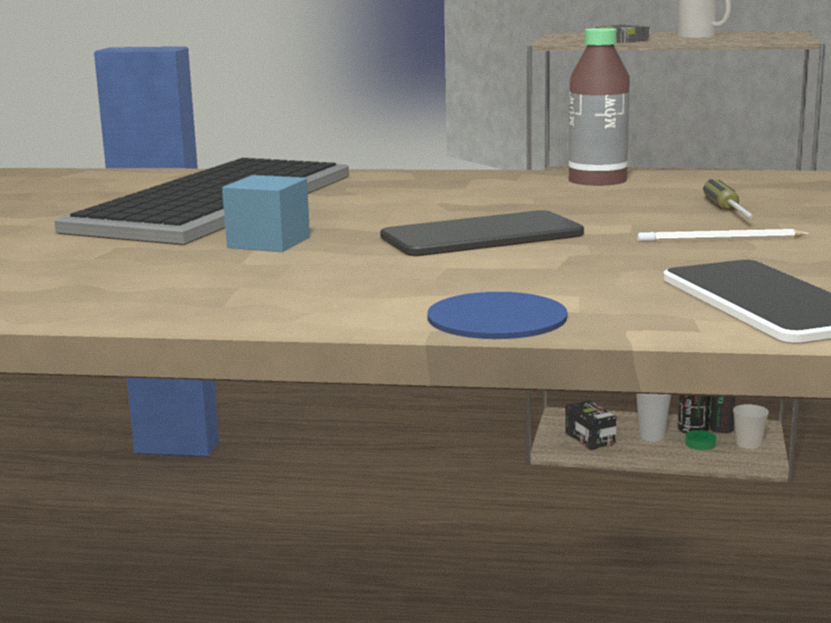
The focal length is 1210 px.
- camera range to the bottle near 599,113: 45.3 inches
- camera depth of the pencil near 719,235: 37.4 inches
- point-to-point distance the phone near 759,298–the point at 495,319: 6.8 inches
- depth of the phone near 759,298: 30.5 inches
